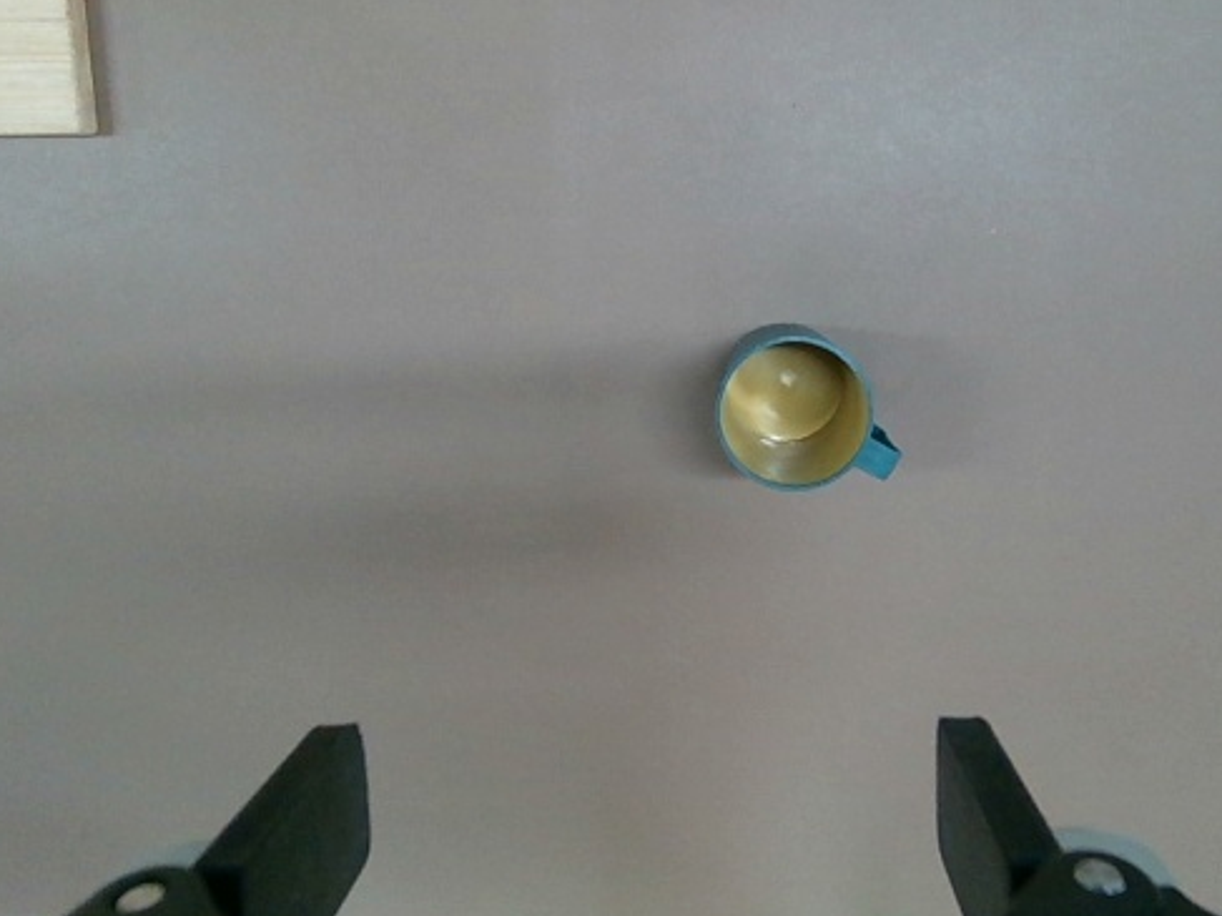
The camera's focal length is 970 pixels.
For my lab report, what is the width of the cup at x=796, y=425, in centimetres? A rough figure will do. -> Around 10 centimetres
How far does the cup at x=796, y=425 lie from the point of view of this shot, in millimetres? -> Around 599 millimetres
